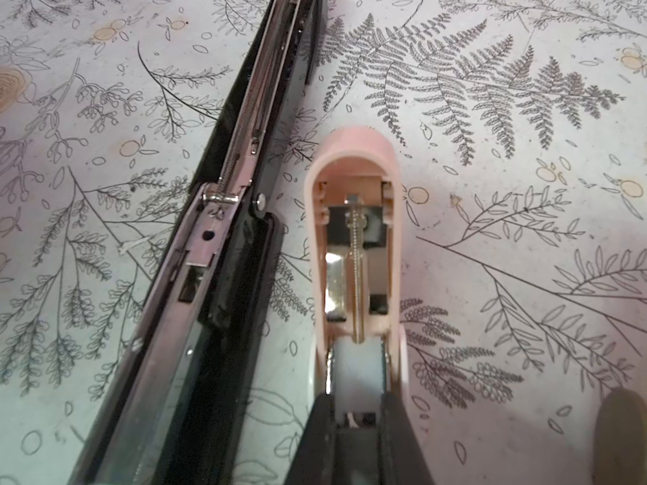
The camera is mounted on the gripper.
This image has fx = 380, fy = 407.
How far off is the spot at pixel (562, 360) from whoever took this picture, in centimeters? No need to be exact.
~12cm
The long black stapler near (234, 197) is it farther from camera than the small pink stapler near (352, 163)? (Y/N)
Y
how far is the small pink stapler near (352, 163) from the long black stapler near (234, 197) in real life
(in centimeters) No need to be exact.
~6cm
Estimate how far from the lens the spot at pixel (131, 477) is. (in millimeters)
~100mm
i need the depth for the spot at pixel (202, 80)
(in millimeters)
~202mm
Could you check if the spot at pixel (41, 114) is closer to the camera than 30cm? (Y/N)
Y
